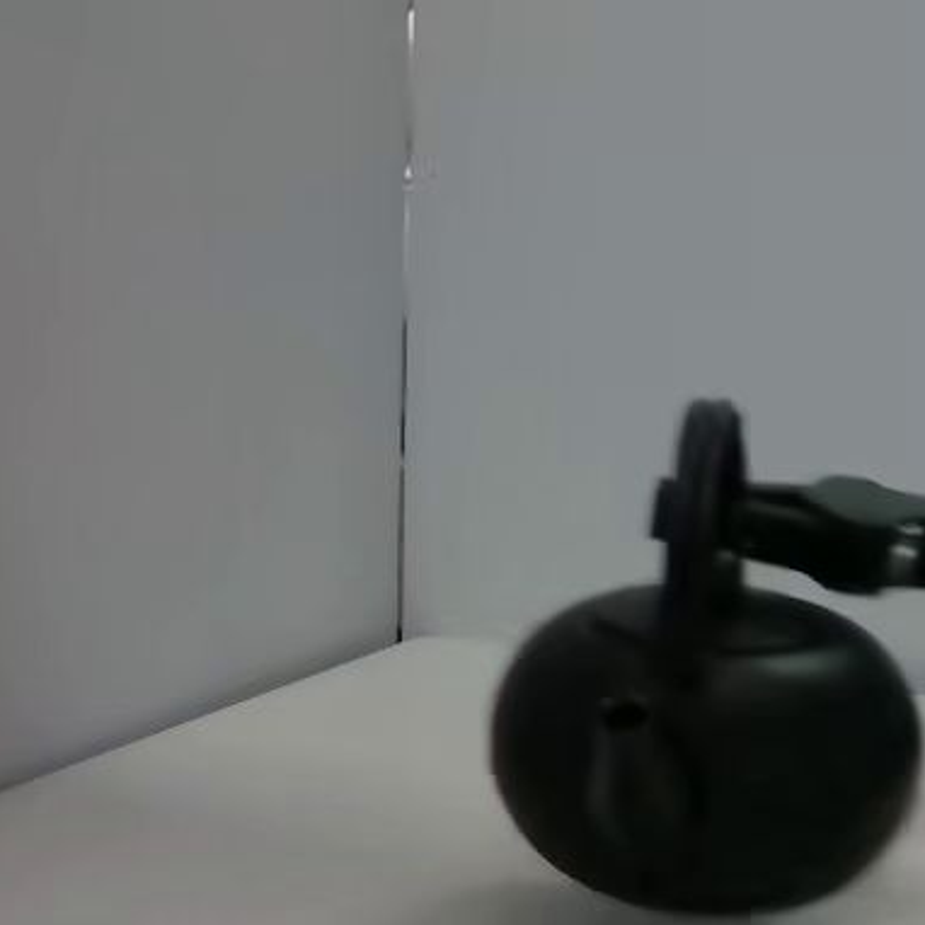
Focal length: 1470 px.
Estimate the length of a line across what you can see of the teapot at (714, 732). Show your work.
Physical span ≈ 15.4 cm
Edge pixels: (604, 892), (886, 487)
Span in pixels = √((886 − 604)² + (892 − 487)²) = 494 px
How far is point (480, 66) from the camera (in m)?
0.903
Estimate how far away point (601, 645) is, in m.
0.423
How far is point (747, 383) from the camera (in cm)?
85.2
